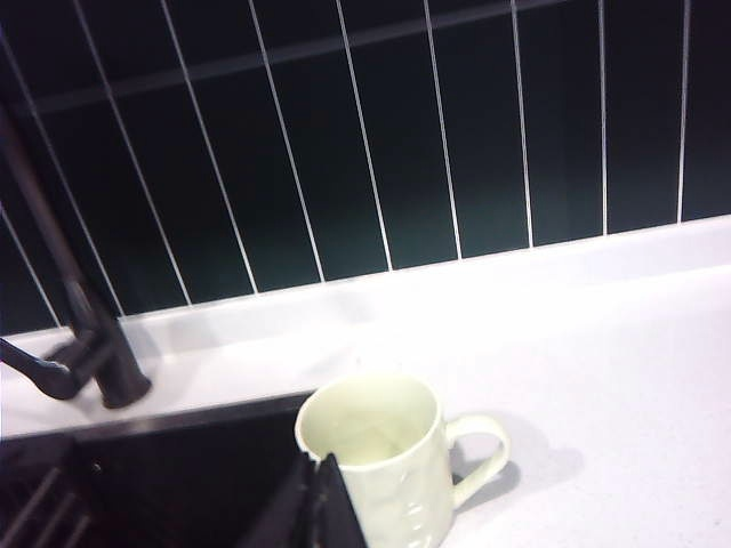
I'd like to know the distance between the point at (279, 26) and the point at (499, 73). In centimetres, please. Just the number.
21.0
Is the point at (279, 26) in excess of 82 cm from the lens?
nope
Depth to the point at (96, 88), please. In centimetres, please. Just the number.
50.0
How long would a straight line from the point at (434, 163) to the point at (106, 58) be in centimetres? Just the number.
32.8
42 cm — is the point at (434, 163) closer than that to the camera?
nope
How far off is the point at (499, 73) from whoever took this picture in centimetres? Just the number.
49.4
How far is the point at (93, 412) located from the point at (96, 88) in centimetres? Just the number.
32.2
